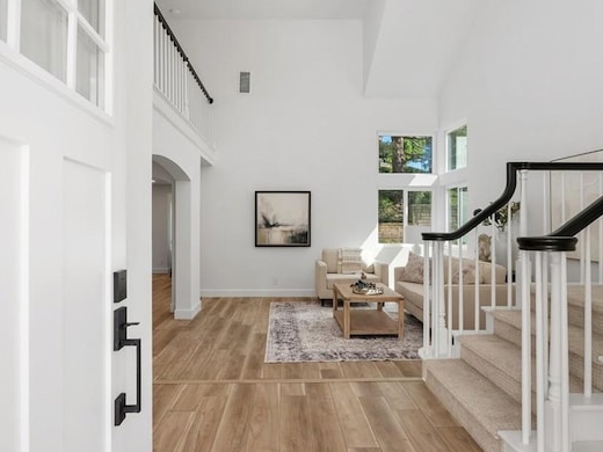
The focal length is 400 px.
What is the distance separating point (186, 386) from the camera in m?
3.06

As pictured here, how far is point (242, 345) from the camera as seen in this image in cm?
420

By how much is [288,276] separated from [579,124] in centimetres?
484

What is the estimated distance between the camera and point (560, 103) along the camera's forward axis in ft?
13.4

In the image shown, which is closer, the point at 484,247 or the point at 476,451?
the point at 476,451

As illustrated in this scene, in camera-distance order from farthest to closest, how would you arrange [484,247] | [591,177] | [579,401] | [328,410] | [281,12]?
[281,12] > [484,247] > [591,177] > [328,410] > [579,401]

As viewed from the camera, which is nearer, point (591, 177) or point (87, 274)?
point (87, 274)

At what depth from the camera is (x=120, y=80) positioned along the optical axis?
4.29 feet

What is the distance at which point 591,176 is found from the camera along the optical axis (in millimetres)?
3545

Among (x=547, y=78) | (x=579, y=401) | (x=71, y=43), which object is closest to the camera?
(x=71, y=43)

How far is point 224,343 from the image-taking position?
4286 mm

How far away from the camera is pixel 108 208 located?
119 centimetres

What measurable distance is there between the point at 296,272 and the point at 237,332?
102 inches

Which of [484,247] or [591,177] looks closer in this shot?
[591,177]

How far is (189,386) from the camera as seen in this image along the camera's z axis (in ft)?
10.0

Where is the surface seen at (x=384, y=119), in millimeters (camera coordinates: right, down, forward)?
(1505, -1933, 7281)

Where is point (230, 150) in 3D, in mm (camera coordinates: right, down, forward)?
(-1297, -1376, 7170)

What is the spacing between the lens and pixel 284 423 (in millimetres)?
2490

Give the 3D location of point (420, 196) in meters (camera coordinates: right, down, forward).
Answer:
(2.20, -0.55, 7.45)

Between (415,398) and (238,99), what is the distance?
5.90 metres

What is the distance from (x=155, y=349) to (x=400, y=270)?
3.64 metres

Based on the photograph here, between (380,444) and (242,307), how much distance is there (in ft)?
13.8

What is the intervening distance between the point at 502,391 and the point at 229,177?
5.67 metres
